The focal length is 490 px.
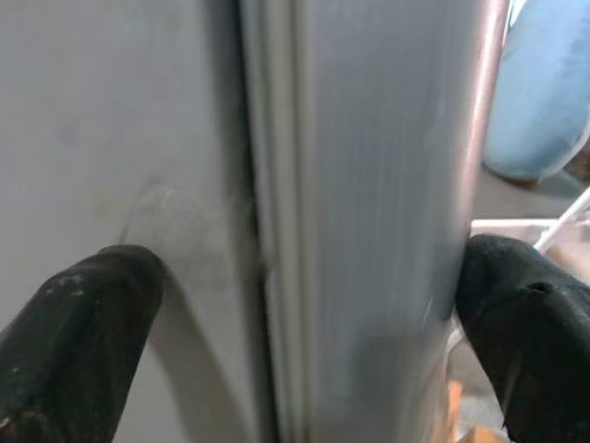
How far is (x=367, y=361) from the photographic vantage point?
0.301 ft

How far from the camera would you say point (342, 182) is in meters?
0.07

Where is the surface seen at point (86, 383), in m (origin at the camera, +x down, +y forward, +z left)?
(0.023, 0.066, 0.029)

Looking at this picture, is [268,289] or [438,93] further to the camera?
[268,289]

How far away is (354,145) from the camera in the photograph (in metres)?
0.07

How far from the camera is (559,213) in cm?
86.9

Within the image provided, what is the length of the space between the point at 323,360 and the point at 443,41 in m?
0.06

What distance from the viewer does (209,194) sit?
87 millimetres

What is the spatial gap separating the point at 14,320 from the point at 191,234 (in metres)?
0.03

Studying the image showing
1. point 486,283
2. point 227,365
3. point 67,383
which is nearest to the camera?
point 67,383

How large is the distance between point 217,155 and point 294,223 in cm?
1.7

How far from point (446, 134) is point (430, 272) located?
2.4cm

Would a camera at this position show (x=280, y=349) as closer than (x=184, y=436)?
Yes

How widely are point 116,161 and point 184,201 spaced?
15mm

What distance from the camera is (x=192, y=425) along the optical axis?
0.13m

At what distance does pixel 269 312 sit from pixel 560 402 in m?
0.05

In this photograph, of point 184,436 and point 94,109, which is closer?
point 94,109

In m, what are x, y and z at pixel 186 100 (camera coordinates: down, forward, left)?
(-0.020, 0.079, 0.018)

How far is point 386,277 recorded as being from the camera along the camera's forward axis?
0.08m

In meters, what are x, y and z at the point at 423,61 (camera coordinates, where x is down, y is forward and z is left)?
(-0.022, 0.067, -0.017)

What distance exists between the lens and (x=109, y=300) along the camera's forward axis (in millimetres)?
75

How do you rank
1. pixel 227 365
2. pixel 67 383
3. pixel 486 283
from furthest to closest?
pixel 227 365
pixel 486 283
pixel 67 383

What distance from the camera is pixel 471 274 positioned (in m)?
0.09
